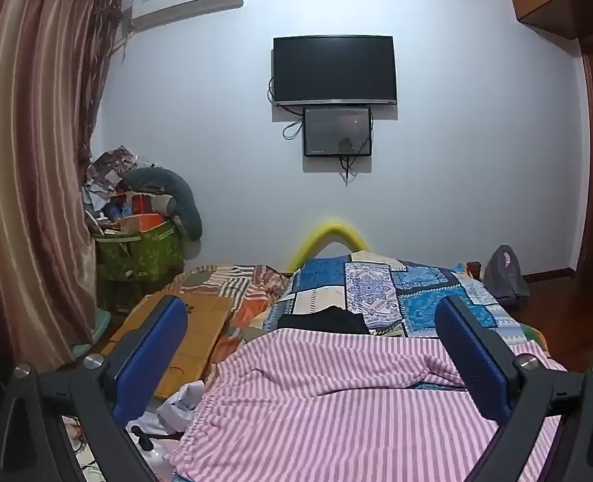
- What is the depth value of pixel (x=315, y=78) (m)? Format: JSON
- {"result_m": 1.54}
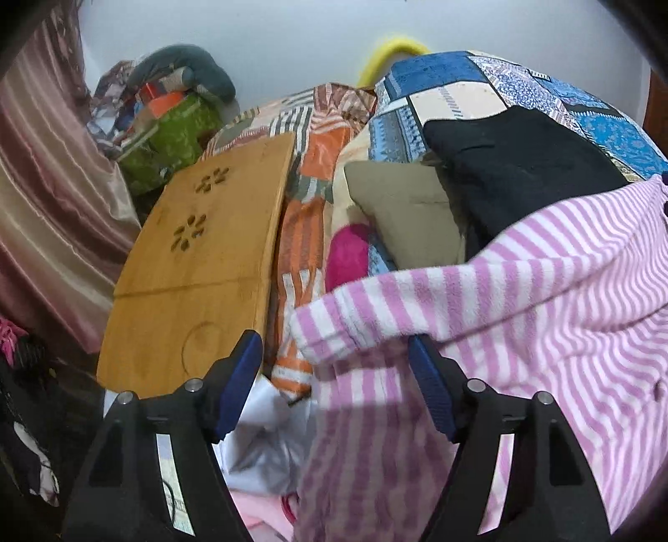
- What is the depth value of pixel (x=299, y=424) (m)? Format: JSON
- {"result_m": 0.21}
